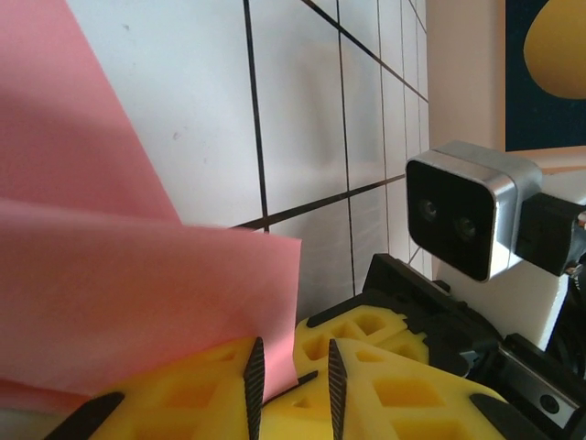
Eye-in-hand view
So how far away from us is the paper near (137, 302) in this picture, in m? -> 0.076 m
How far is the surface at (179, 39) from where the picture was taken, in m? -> 0.103 m
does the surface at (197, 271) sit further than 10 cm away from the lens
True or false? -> false
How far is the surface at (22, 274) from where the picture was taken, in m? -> 0.067 m
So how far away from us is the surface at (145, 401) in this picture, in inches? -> 2.5 in
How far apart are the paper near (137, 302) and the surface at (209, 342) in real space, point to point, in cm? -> 1.8 cm
